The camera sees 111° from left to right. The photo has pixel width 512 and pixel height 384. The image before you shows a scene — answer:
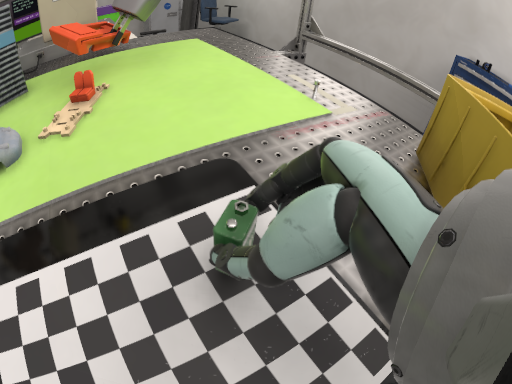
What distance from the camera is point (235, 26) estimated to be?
4119 millimetres

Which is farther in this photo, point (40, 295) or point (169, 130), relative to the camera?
point (169, 130)

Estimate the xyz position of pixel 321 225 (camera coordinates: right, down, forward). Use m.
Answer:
(0.020, 0.010, 0.077)

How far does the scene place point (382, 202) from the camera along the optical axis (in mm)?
65

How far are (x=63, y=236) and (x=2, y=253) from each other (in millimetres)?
70

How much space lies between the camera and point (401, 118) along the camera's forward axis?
2.331 meters

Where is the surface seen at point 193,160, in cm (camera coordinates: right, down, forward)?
(-6.5, -3.3, 26.7)

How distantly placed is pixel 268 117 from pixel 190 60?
28.2cm

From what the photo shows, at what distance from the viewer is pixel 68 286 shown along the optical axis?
149 mm

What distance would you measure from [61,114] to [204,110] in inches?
8.72

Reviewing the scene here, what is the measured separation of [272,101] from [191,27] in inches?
63.09

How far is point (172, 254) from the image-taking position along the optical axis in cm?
18.2

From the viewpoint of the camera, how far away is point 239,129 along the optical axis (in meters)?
0.308

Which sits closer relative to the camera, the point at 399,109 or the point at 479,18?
the point at 479,18

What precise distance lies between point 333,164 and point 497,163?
0.185 meters

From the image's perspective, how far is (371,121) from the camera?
1.243 feet

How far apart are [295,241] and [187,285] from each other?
113mm

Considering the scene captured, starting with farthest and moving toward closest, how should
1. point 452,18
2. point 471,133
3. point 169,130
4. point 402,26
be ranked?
point 402,26 > point 452,18 > point 169,130 > point 471,133

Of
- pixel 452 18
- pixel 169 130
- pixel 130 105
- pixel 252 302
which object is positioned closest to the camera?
pixel 252 302

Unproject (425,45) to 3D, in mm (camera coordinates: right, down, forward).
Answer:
(1536, -1328, 1794)

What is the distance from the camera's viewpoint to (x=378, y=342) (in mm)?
145

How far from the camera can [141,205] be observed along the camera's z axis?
0.211m
